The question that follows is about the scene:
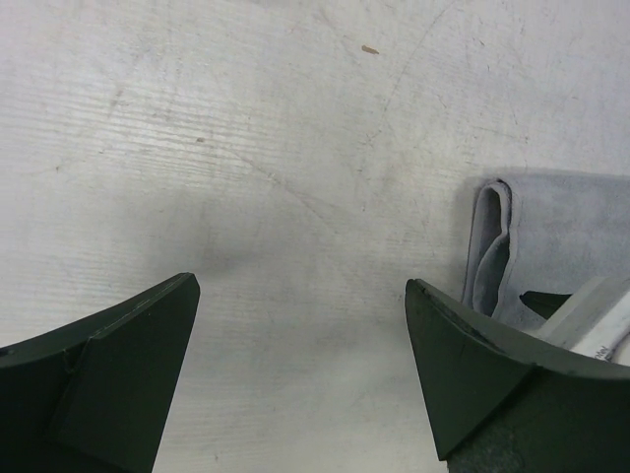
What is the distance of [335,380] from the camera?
0.274 m

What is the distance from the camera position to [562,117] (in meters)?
0.309

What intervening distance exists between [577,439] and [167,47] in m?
0.237

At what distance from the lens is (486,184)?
0.286m

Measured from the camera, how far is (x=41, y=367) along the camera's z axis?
6.7 centimetres

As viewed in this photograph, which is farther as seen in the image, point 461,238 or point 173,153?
point 461,238

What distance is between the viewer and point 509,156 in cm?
29.6

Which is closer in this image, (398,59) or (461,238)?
(398,59)

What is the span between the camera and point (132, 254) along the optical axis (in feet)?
0.720

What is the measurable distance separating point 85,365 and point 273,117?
0.187 meters

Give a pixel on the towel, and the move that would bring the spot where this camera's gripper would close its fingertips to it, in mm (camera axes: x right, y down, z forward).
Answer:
[550, 236], offset (191, -20, 151)

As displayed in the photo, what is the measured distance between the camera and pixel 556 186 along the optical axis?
311 millimetres

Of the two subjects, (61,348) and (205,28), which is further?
(205,28)

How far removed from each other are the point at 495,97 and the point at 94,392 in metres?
0.307

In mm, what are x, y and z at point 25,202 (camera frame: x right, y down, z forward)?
(-150, -20, 199)

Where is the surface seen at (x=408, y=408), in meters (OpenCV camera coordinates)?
(0.074, 0.130, 0.298)

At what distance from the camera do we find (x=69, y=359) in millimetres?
74

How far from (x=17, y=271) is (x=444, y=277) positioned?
0.891 feet
